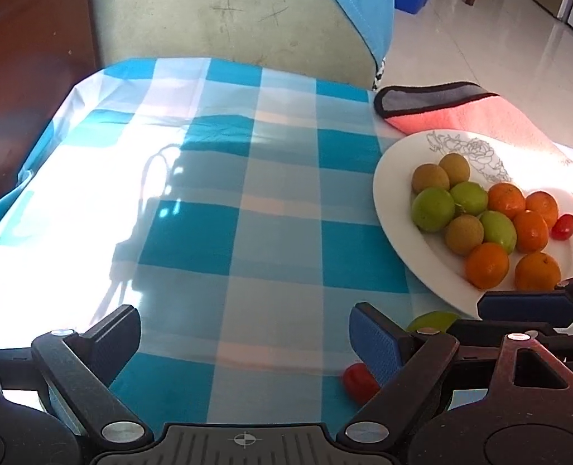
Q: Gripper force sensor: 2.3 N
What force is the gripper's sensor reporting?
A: The gripper's force sensor reads 2.3 N.
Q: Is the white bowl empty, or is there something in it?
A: It has things in it
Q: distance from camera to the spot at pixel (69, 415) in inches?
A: 2.6 in.
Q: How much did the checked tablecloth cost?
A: Can't tell from the photo
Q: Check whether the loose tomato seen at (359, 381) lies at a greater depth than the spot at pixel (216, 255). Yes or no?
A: No.
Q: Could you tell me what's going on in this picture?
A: A black two-fingered gripper is over a table with a blue and white checked cloth, near a white bowl of small round fruit-like items in green, orange, brown and red, with a red one and a green one lying outside the bowl.
